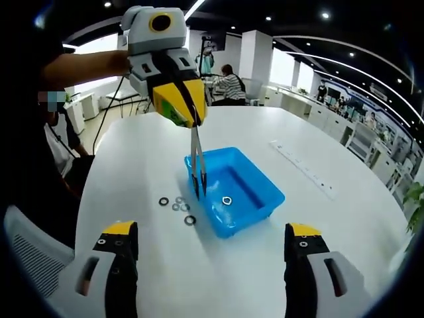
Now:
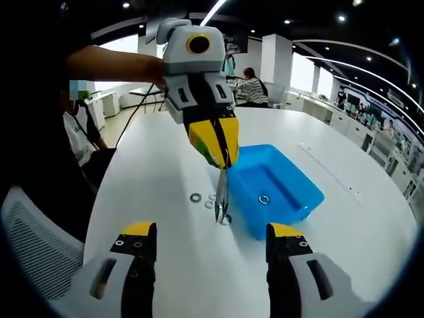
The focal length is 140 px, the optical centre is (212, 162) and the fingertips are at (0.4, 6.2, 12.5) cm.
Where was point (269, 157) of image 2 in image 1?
[234, 159]
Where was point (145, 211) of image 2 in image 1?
[122, 214]
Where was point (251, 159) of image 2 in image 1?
[216, 162]
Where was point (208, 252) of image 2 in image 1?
[176, 251]
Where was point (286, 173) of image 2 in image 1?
[249, 174]
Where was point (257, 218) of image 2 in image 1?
[219, 218]
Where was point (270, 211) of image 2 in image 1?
[232, 211]
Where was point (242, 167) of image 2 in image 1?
[208, 169]
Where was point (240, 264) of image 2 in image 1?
[206, 264]
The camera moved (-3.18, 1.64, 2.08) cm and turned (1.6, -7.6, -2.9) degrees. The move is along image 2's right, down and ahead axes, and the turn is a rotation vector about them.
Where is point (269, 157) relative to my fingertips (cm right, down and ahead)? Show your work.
Match in image 1: (234, 159)
Lens distortion: too large to triangulate
Depth by eye ≈ 28.7 cm
Right of the camera ≈ 12.5 cm
Down from the camera ≈ -1.0 cm
From the fingertips = (right, down, depth) − fingertips = (12.5, -1.0, 28.7) − (0.4, 6.2, 12.5) = (12.1, -7.2, 16.2) cm
Would the fingertips close on that exact spot? no
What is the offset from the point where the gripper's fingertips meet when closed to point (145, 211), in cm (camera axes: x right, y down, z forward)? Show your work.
Match in image 1: (122, 214)
Lens distortion: too large to triangulate
Depth by eye ≈ 20.0 cm
Right of the camera ≈ -10.9 cm
Down from the camera ≈ 8.0 cm
From the fingertips = (right, down, depth) − fingertips = (-10.9, 8.0, 20.0) − (0.4, 6.2, 12.5) = (-11.3, 1.8, 7.5) cm
Would the fingertips close on that exact spot? no
